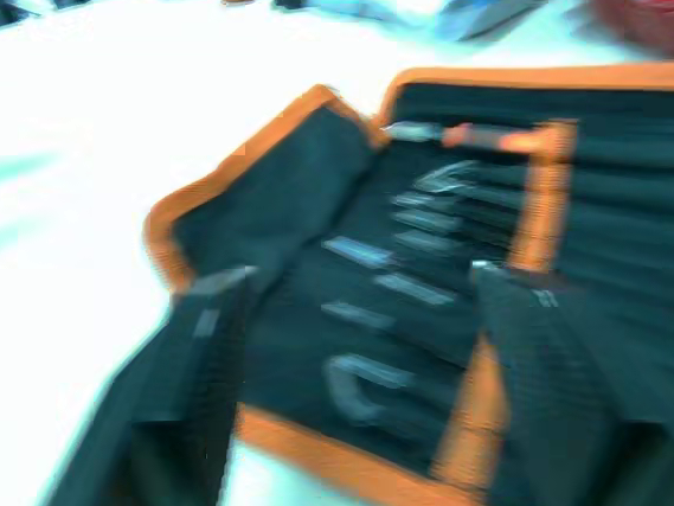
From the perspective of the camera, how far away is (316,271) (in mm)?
183

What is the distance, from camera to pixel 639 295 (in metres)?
0.15

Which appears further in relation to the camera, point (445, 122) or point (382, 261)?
point (445, 122)

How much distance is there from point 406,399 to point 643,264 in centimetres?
9.4

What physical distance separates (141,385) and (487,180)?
0.18 m

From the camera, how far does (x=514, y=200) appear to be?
191 mm

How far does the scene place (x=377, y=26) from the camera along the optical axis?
0.41m

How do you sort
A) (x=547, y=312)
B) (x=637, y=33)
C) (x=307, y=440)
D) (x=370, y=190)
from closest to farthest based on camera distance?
(x=547, y=312) → (x=307, y=440) → (x=370, y=190) → (x=637, y=33)

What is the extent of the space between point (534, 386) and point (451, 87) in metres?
0.18

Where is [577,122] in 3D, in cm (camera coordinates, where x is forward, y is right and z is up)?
(19.3, 9.9, 5.4)

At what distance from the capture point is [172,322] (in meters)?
0.07

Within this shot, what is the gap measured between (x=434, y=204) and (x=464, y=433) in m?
0.10

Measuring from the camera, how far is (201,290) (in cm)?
7.9

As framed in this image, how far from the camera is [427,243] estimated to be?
0.19m

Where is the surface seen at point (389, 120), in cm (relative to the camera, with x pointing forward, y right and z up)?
(24.5, 2.7, 7.0)

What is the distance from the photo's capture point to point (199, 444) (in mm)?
62

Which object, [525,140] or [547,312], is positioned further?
[525,140]

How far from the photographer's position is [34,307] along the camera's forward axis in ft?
0.63

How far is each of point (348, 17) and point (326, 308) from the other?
35.5 cm

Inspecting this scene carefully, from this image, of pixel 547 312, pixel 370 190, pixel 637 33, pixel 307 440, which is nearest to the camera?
pixel 547 312

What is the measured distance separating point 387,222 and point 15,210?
0.20 metres

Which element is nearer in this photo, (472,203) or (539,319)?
(539,319)

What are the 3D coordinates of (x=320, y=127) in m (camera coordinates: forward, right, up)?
(0.218, -0.008, 0.059)
